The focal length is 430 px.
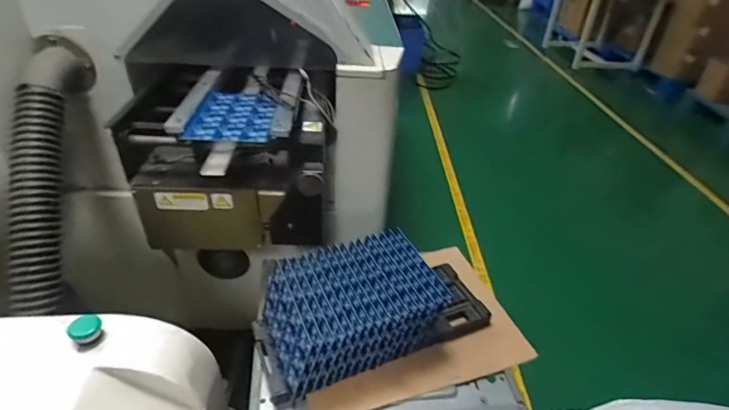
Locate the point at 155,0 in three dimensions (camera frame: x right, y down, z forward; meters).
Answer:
(-0.414, -0.407, 0.854)

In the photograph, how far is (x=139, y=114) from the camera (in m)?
0.939

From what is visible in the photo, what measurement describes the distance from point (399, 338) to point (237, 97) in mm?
537

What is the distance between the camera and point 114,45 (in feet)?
2.883

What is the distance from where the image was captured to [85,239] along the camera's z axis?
3.657 ft

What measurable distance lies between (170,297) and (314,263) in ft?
2.243

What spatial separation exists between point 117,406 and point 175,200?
0.426 m

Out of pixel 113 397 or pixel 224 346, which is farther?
pixel 224 346

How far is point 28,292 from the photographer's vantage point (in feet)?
2.436

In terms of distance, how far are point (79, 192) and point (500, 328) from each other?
3.351 feet

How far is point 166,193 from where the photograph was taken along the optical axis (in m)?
0.850

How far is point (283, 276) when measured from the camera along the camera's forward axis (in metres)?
0.736

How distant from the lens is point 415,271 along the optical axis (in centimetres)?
76.0

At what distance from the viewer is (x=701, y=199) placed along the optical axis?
2214 millimetres

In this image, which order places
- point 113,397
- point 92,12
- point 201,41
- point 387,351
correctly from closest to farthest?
point 113,397 < point 387,351 < point 92,12 < point 201,41

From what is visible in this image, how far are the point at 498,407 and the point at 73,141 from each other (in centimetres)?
105.1

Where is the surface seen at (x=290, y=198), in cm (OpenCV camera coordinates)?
(-14.0, -1.3, 81.2)

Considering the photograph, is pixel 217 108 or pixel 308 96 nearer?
pixel 217 108

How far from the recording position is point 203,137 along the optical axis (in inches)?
27.29

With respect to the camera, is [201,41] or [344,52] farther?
[201,41]

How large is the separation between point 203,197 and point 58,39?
0.423m

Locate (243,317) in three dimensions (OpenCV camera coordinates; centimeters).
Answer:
(-35.7, 33.4, 127.2)

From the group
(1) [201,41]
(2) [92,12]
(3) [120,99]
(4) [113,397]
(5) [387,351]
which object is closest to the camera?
(4) [113,397]
